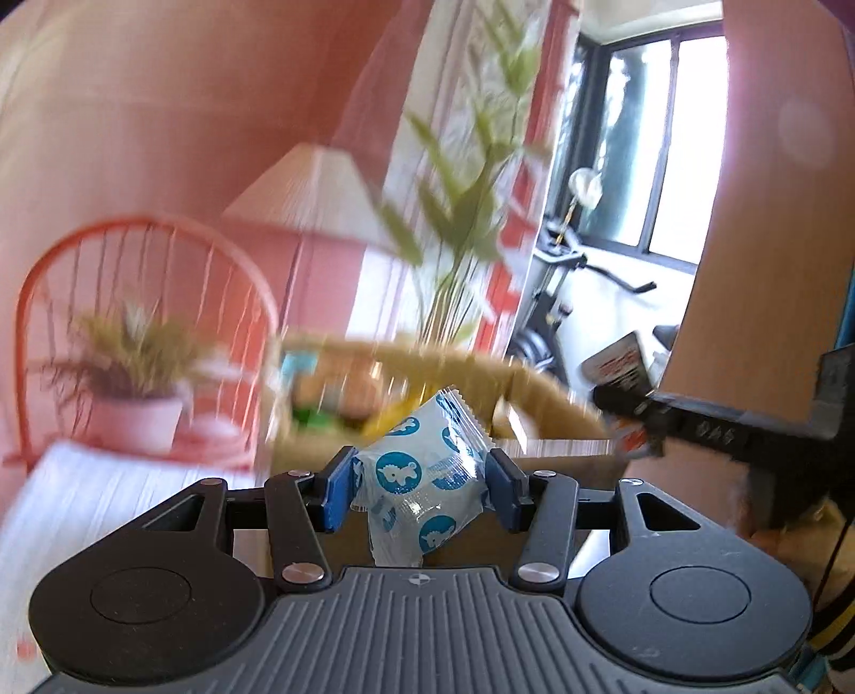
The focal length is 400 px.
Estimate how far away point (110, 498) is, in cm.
34.1
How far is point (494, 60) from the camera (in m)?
0.562
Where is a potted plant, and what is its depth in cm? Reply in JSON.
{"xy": [138, 362], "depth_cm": 43.8}
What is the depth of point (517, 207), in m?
0.727
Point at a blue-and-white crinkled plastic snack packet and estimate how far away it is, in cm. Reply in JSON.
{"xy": [420, 480], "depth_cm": 13.4}
